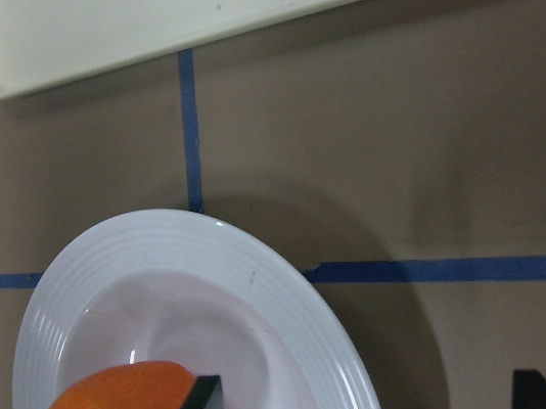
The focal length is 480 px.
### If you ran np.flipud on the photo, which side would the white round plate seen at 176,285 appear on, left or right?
Left

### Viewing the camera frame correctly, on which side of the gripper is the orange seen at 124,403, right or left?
Left

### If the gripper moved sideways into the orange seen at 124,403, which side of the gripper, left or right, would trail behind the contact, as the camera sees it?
Right

